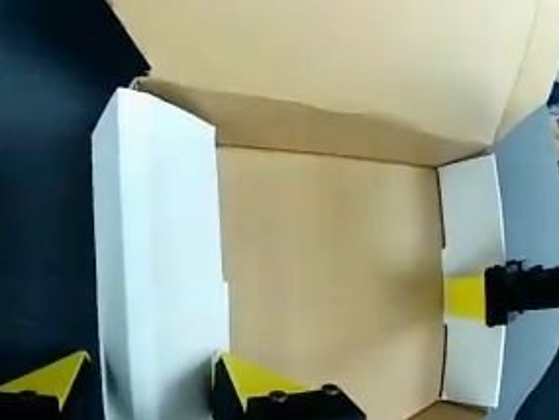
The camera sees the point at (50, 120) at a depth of 11 cm.
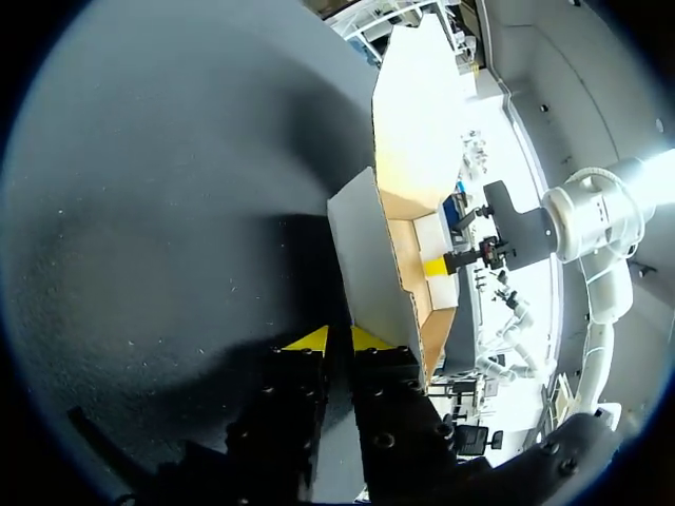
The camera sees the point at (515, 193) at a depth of 348 cm.
